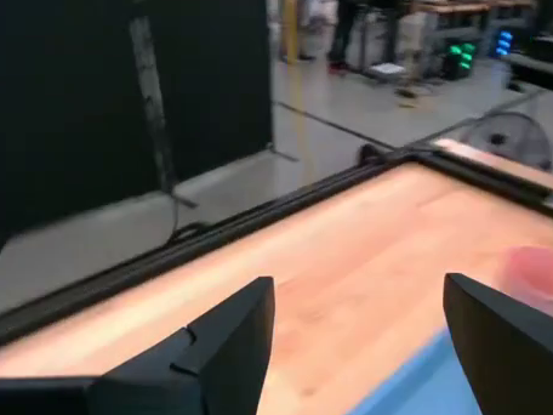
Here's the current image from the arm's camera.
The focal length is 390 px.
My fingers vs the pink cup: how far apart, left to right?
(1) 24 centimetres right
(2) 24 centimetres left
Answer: 1
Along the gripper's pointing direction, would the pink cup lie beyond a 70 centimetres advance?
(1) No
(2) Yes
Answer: 1
